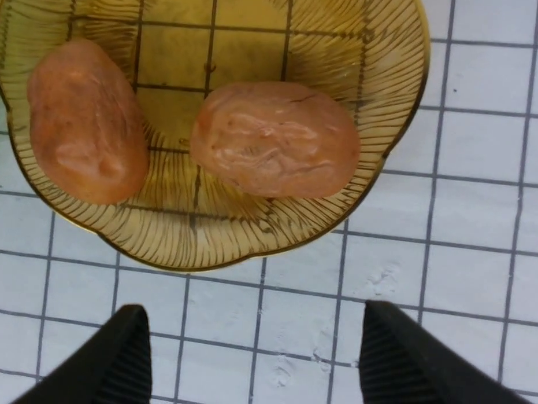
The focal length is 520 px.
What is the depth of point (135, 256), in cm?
30.5
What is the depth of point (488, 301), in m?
0.31
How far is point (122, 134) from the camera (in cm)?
29.1
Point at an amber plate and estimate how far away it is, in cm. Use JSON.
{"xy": [192, 38], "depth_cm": 33.5}
